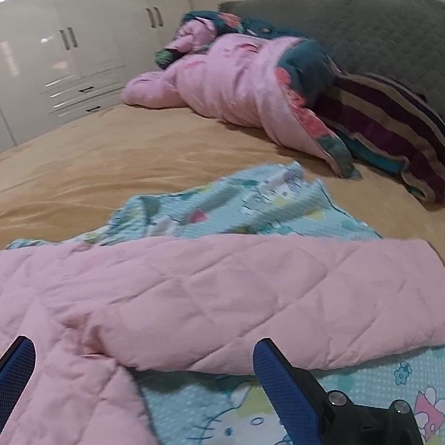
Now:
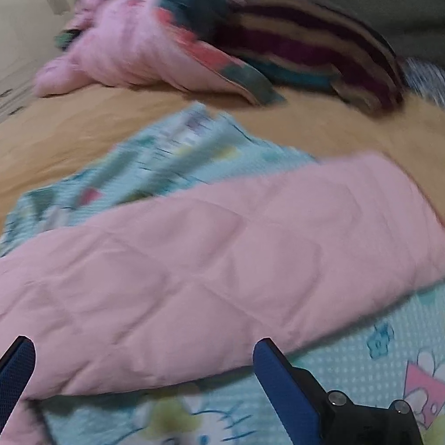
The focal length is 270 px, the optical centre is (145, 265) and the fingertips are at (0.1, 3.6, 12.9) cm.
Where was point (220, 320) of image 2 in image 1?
[312, 334]
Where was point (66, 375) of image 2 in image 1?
[200, 353]
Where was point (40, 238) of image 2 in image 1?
[157, 240]
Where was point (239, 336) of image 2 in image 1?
[324, 347]
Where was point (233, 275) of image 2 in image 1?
[321, 306]
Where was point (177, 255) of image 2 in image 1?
[282, 283]
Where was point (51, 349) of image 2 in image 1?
[191, 330]
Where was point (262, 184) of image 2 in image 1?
[342, 246]
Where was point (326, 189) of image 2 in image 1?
[385, 260]
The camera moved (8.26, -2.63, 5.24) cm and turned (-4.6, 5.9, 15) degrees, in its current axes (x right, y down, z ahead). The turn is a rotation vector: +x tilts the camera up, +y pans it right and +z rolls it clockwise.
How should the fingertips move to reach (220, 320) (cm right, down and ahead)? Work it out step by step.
Same point in image 1: (312, 334)
Lens distortion: too large to triangulate
Estimated depth ≈ 15.1 cm
Right of the camera ≈ 4.4 cm
Down from the camera ≈ 3.2 cm
Offset = (right, down, depth) - fingertips = (4.4, 3.2, 15.1) - (0.1, 3.6, 12.9) = (4.3, -0.4, 2.2) cm
Between the fingers? no
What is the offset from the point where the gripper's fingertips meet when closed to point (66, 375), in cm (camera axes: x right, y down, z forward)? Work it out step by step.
Same point in image 1: (200, 353)
Lens distortion: too large to triangulate
Estimated depth ≈ 15.1 cm
Right of the camera ≈ -4.9 cm
Down from the camera ≈ 6.8 cm
Offset = (right, down, depth) - fingertips = (-4.9, 6.8, 15.1) - (0.1, 3.6, 12.9) = (-5.0, 3.2, 2.2) cm
Between the fingers? no
